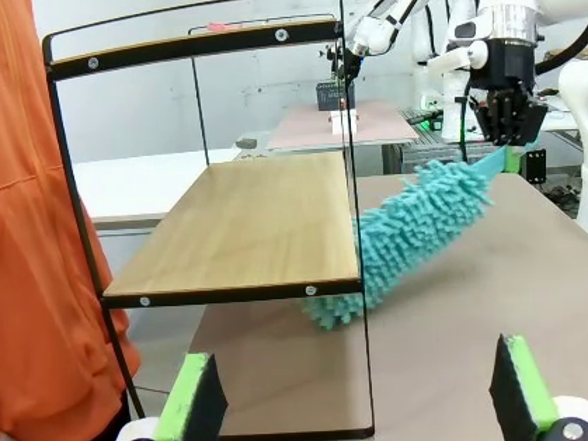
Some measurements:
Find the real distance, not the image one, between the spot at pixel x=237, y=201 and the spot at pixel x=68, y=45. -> Approximately 75.8 inches.
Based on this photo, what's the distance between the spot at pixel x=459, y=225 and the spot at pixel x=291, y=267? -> The distance is about 12.5 inches.
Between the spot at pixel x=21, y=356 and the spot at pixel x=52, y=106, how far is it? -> ~12.0 inches
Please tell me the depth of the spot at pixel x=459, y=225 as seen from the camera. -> About 24.5 inches.
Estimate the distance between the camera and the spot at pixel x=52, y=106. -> Somewhere near 12.9 inches.
